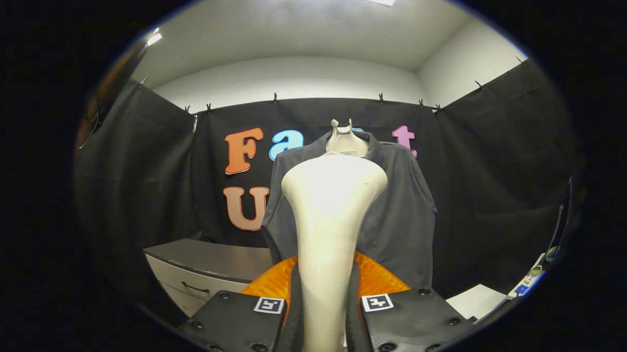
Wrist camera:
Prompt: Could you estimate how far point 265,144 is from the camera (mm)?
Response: Its depth is about 1141 mm.

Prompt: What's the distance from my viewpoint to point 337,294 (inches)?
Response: Looks like 3.3 in.

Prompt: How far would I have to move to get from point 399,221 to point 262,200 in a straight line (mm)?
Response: Roughly 875 mm in a straight line.

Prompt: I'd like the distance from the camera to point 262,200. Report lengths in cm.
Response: Depth: 107.1 cm.

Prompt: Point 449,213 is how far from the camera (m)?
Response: Approximately 0.932 m.

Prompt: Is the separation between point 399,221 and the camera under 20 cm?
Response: No.

